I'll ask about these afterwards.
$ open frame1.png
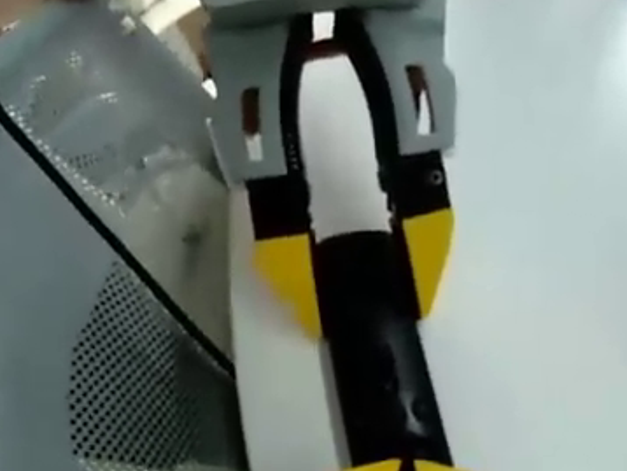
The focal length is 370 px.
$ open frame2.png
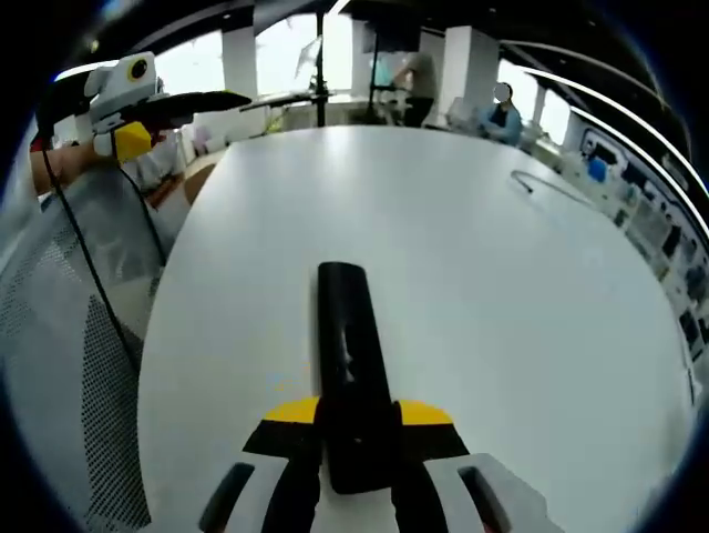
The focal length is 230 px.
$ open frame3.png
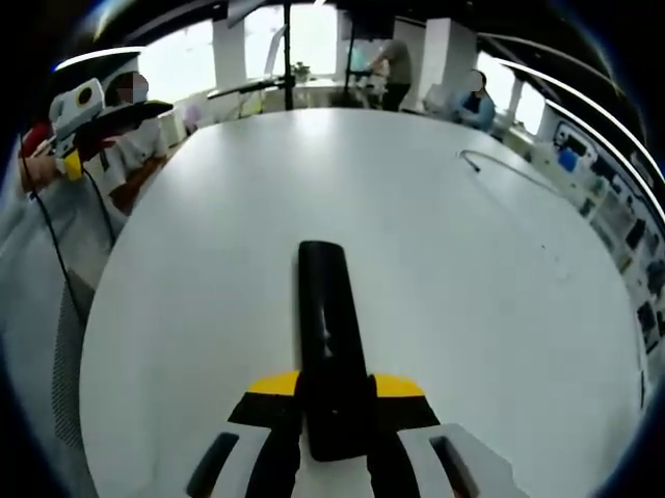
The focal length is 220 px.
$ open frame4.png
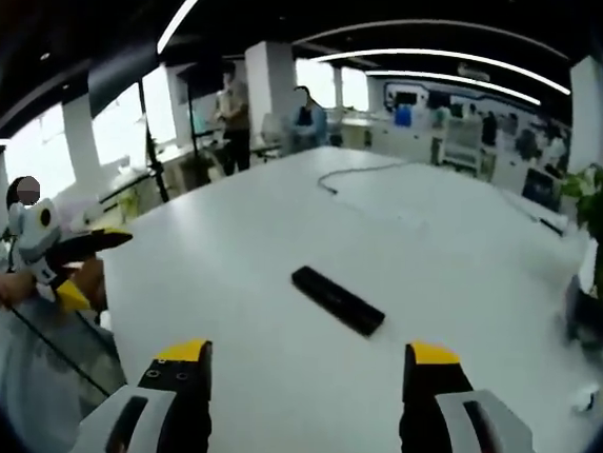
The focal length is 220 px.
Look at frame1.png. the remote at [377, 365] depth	13 cm
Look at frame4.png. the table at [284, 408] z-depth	17 cm
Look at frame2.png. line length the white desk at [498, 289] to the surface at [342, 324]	14 cm
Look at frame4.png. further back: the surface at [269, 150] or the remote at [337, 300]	the surface at [269, 150]
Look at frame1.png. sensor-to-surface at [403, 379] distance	12 cm
